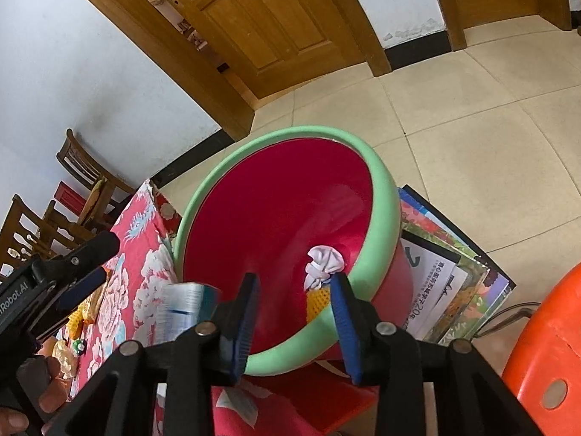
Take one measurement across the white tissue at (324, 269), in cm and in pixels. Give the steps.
Actual size ≈ 5.9 cm
Edges: (305, 267), (340, 271)
Size in pixels = sqrt((340 - 305)^2 + (271 - 267)^2) = 35 px
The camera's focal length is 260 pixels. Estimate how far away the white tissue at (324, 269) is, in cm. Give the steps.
Distance from the camera = focal length * actual size / size in pixels = 260 * 5.9 / 35 = 43.8 cm
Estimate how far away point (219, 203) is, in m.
0.320
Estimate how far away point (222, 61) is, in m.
1.499
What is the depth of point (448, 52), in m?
0.941
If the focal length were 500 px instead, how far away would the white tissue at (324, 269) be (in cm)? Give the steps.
Distance from the camera = focal length * actual size / size in pixels = 500 * 5.9 / 35 = 84.3 cm
